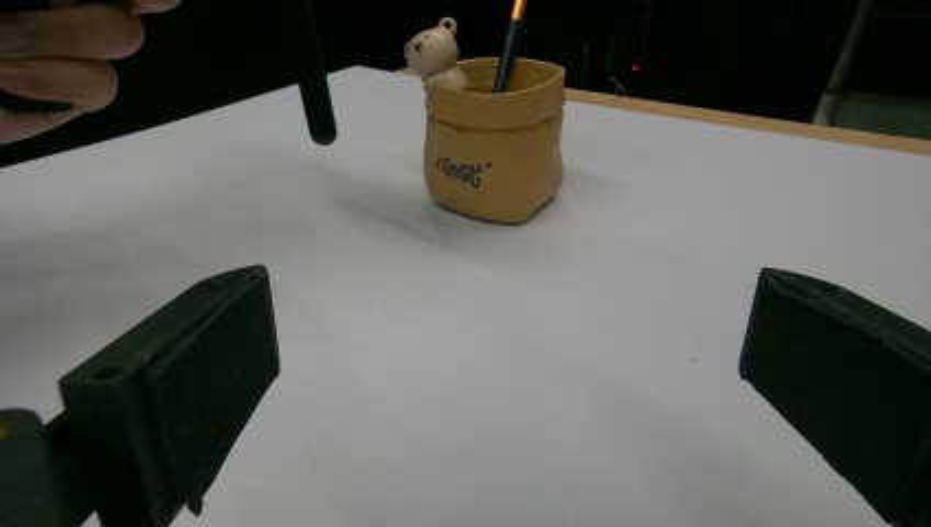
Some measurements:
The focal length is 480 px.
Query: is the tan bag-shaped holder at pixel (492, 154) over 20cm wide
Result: No.
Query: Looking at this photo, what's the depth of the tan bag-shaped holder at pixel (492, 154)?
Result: 0.253m.
